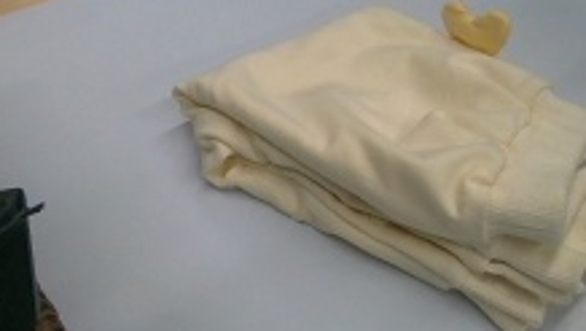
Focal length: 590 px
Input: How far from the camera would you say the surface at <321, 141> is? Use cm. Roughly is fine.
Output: 26 cm
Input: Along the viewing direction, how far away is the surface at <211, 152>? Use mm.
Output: 290 mm
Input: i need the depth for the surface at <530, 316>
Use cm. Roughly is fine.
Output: 25 cm
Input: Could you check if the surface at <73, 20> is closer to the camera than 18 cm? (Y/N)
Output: N
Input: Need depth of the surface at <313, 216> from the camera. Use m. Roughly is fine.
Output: 0.28 m
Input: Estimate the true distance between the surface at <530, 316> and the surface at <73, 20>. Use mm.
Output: 319 mm
